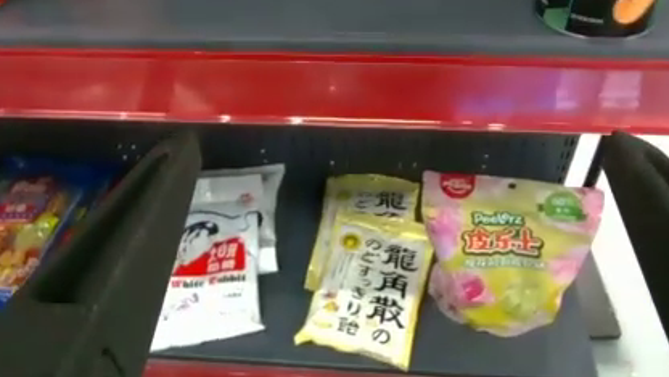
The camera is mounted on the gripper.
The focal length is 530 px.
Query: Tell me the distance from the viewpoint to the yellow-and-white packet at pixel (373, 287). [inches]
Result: 25.5 inches
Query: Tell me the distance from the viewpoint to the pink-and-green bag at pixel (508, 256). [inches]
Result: 21.7 inches
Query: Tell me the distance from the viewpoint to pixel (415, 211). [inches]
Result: 29.0 inches
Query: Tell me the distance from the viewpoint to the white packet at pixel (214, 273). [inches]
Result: 26.0 inches
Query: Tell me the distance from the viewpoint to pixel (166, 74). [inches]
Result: 11.6 inches
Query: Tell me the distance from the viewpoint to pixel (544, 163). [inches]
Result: 29.3 inches
